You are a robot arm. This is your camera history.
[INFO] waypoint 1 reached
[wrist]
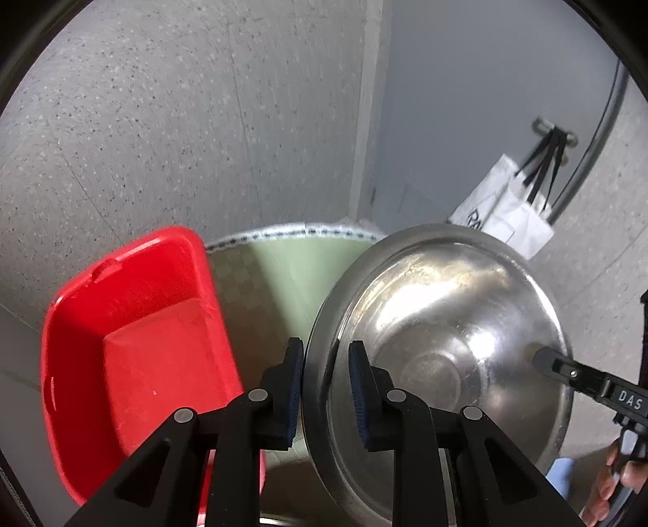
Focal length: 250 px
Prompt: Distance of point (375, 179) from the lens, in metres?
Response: Roughly 1.008 m

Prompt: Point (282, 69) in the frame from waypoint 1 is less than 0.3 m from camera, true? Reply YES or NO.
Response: NO

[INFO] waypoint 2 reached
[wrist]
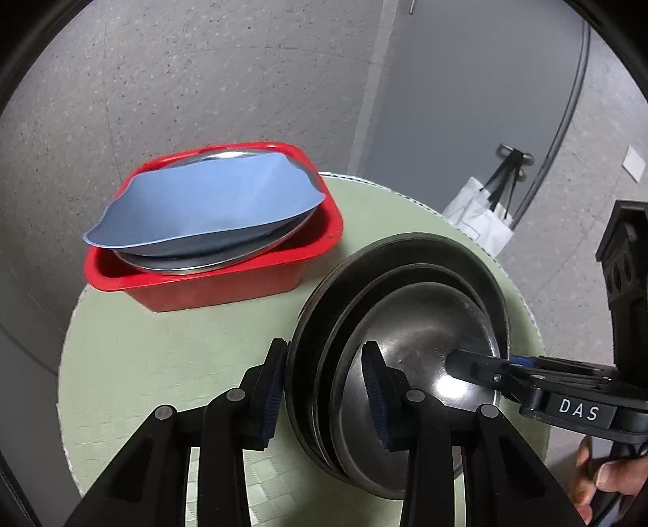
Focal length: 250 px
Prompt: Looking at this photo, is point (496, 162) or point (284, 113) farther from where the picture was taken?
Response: Point (284, 113)

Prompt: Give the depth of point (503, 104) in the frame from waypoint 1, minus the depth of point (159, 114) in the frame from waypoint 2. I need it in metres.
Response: -0.159 m

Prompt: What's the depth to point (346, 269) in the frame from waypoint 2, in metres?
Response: Roughly 0.137 m

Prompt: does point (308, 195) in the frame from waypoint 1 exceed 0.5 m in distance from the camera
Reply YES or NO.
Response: YES

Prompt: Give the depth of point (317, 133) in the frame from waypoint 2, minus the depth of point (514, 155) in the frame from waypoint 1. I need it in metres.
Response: 0.592 m

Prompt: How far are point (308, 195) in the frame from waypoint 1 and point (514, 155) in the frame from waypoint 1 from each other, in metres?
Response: Roughly 0.890 m

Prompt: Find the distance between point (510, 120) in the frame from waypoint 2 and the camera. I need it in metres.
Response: Roughly 0.493 m

